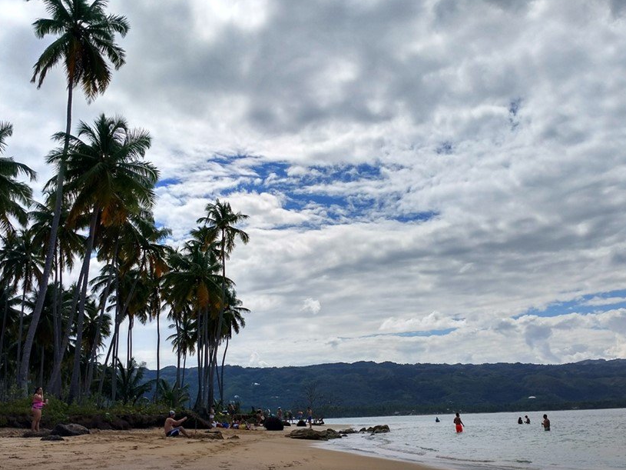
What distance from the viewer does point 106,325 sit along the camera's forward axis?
52.2 metres

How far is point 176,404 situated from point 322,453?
19.8m

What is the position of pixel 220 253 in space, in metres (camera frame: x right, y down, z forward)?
(-6.89, 1.38, 39.72)

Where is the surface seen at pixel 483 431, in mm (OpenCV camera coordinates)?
(13259, 15277, 42224)

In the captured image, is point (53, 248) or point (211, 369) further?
point (211, 369)

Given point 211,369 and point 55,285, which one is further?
point 211,369

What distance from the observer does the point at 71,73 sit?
2307 cm

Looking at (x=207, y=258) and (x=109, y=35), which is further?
(x=207, y=258)

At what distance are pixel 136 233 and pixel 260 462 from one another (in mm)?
22485

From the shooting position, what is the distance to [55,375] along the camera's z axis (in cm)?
2293

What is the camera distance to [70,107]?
930 inches

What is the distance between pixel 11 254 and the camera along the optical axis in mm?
37494

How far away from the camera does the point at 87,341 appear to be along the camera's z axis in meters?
52.7

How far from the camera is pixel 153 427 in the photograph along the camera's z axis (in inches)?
971

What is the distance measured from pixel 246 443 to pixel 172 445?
5350mm

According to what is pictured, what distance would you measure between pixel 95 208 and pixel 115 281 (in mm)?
12882

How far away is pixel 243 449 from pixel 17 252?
2977 centimetres

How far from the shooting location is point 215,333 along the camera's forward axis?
43.8 m

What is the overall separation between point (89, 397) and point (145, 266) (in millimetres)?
9547

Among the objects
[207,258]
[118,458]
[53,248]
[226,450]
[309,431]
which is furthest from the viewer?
[207,258]

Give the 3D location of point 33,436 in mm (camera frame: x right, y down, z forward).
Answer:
(-7385, 5317, 13940)

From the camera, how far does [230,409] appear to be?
155ft

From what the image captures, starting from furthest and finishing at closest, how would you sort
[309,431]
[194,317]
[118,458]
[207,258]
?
1. [194,317]
2. [207,258]
3. [309,431]
4. [118,458]
